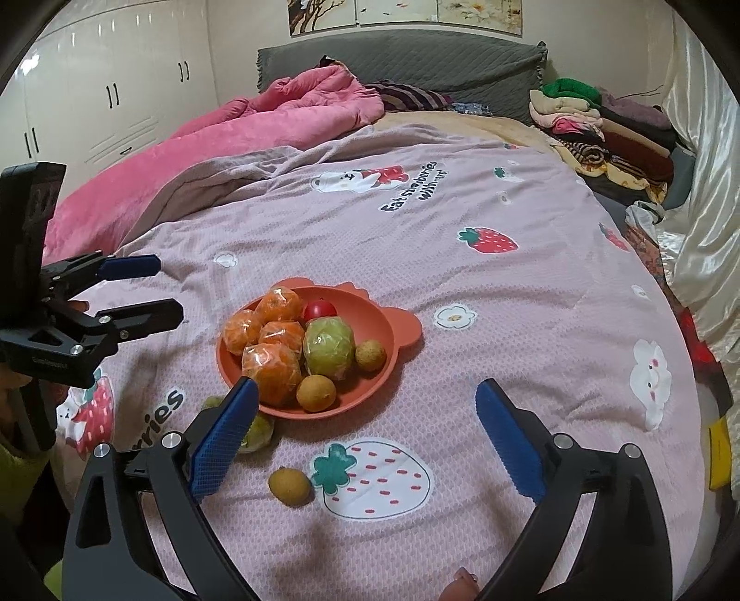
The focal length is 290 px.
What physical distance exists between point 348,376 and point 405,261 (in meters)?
0.145

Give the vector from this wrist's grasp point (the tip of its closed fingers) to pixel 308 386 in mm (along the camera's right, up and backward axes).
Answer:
(-40, -18, -52)

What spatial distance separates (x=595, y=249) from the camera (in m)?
0.304

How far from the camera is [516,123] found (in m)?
1.225

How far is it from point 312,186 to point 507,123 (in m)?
1.376

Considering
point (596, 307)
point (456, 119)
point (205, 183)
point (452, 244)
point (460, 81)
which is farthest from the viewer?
point (460, 81)

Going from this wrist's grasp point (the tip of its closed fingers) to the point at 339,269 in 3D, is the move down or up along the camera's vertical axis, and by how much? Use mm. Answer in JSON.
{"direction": "up", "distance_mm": 74}

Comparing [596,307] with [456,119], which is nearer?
[596,307]

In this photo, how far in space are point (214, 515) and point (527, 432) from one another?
19.7 cm

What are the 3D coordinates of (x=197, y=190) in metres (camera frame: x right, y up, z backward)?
(-0.304, 0.205, -0.414)

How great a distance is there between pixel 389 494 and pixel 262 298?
0.188 metres

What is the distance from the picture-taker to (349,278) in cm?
28.8

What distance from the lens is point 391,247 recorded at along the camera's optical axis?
0.315 metres

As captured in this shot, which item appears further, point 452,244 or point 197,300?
point 452,244

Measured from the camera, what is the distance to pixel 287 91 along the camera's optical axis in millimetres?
1079

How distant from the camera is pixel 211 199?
44.3cm

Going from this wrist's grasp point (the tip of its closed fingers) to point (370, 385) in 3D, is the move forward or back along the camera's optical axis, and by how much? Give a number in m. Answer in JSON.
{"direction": "forward", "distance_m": 0.060}

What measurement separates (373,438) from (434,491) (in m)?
0.055

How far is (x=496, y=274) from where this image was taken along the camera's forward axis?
26.7 centimetres

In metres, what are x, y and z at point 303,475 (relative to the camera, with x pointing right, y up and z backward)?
(-0.040, -0.109, -0.154)

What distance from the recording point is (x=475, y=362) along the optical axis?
0.653ft

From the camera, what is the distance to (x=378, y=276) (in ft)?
0.929

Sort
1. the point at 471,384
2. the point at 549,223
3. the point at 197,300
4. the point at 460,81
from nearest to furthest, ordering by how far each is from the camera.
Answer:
the point at 471,384
the point at 197,300
the point at 549,223
the point at 460,81

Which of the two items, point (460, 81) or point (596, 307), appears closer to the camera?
point (596, 307)

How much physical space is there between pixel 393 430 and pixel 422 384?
0.130ft

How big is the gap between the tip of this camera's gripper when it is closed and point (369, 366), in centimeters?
7.1

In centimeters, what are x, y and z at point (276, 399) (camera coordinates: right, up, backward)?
(-6.1, -6.4, -17.7)
